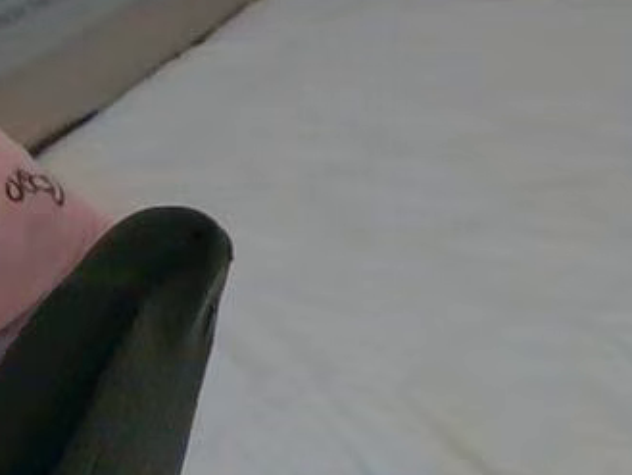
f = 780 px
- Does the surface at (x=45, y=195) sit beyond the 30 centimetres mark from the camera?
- yes
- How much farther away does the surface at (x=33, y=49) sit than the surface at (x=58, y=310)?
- From the viewpoint, the surface at (x=33, y=49) is farther than the surface at (x=58, y=310) by approximately 60.2 centimetres.
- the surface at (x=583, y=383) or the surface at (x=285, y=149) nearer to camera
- Between the surface at (x=583, y=383) and the surface at (x=285, y=149), the one more in the foreground is the surface at (x=583, y=383).
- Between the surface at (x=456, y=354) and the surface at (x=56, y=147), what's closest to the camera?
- Measured from the camera, the closer of the surface at (x=456, y=354) and the surface at (x=56, y=147) is the surface at (x=456, y=354).
